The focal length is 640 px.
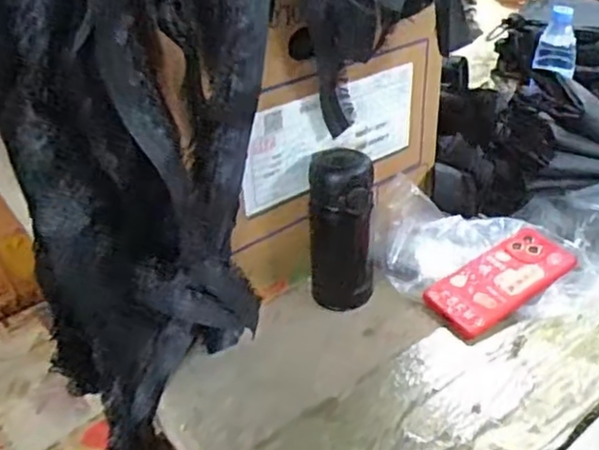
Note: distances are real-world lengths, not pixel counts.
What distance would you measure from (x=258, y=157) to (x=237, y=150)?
0.220 ft

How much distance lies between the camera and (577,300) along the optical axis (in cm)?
62.9

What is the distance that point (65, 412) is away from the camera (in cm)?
92.2

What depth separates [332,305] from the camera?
656 mm

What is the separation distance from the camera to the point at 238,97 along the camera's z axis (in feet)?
1.628

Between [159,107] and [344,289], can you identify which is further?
[344,289]

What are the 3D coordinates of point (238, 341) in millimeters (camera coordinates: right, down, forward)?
(-53, 110, 640)

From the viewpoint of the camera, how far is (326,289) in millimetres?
652

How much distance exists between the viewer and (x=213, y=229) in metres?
0.545

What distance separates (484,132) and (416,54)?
0.223m

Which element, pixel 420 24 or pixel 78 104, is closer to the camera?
pixel 78 104

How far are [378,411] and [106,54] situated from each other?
1.158 feet

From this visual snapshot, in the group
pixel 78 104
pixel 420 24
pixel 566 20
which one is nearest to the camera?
pixel 78 104

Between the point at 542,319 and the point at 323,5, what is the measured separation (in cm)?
36.7

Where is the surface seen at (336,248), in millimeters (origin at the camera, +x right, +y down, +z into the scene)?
(39, 22, 625)

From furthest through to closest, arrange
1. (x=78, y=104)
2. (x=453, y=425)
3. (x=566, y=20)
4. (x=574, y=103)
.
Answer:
(x=566, y=20) > (x=574, y=103) > (x=453, y=425) > (x=78, y=104)

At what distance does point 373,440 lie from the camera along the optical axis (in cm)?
53.4

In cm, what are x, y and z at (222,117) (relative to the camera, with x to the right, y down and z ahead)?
(-5.5, -8.3, 50.6)

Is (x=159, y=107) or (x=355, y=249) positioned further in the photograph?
(x=355, y=249)

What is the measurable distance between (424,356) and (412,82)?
0.279 m

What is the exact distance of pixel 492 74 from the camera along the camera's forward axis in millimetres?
1069

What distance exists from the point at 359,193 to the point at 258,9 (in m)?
0.197

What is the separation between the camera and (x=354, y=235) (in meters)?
0.614
